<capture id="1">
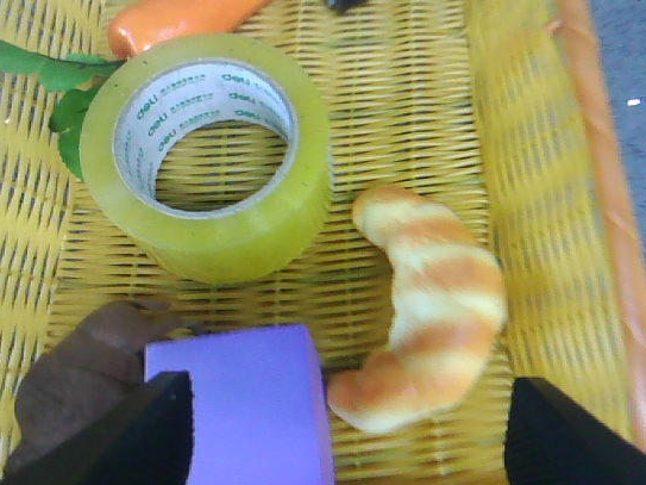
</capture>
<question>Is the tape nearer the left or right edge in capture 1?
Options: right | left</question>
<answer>left</answer>
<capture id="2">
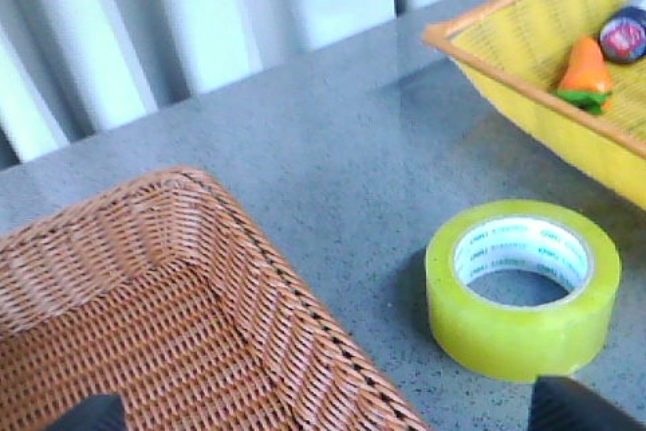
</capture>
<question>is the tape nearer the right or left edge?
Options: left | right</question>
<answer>right</answer>
